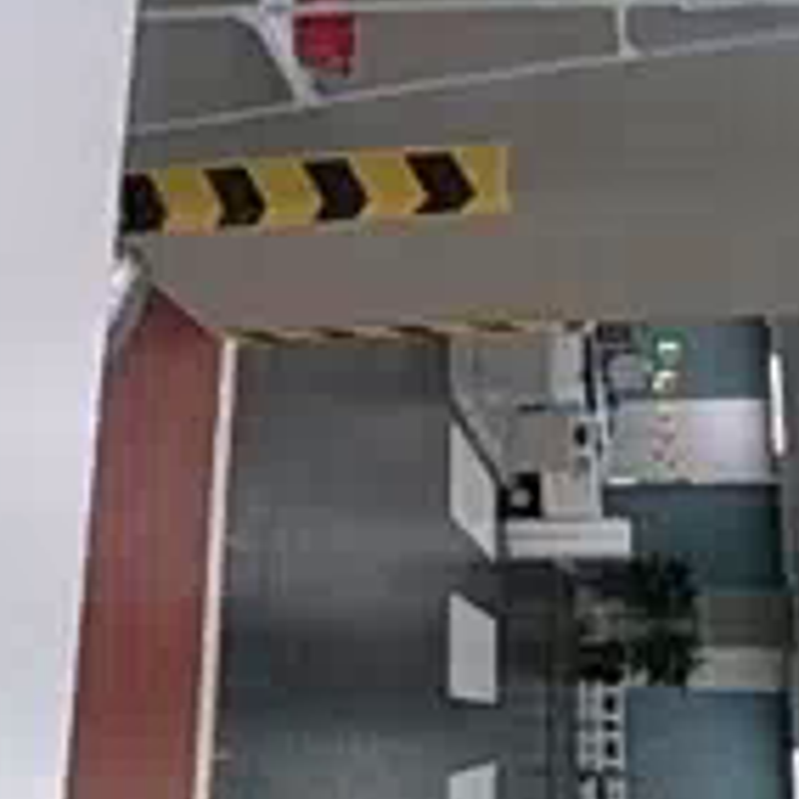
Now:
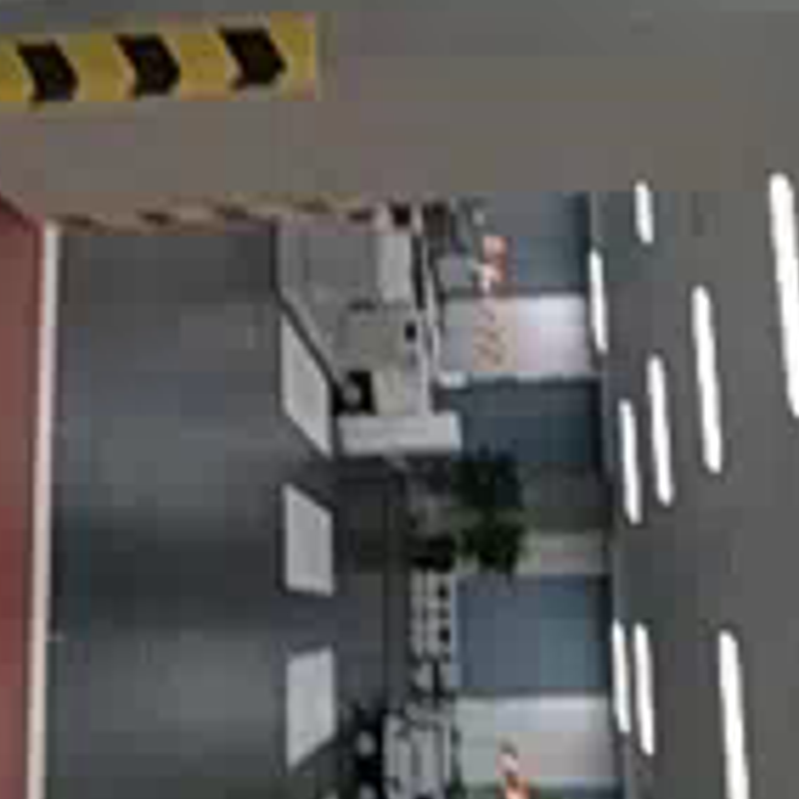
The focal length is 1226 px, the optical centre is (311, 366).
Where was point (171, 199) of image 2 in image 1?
[354, 320]
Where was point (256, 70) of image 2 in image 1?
[442, 195]
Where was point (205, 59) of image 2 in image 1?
[392, 184]
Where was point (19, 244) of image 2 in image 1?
[200, 357]
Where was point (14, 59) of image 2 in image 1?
[202, 184]
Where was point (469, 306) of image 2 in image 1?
[642, 408]
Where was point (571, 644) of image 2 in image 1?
[746, 765]
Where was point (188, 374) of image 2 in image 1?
[358, 480]
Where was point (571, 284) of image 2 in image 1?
[749, 386]
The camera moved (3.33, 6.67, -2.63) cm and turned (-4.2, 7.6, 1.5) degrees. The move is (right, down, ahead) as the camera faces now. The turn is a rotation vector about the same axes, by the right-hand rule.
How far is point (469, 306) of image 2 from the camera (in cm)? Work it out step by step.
Same point in image 1: (642, 408)
Lens distortion: small
Without the rotation = (642, 408) rotated by (4.2, -7.6, -1.5) degrees = (472, 312)
Disparity in y = 312 - 306 = 6 px, too small to triangulate
Estimated depth ~ 1338.7 cm
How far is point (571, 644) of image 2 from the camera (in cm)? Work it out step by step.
Same point in image 1: (746, 765)
Lens distortion: small
Without the rotation = (746, 765) rotated by (4.2, -7.6, -1.5) degrees = (572, 646)
Disparity in y = 646 - 644 = 2 px, too small to triangulate
Estimated depth ~ 1324.7 cm
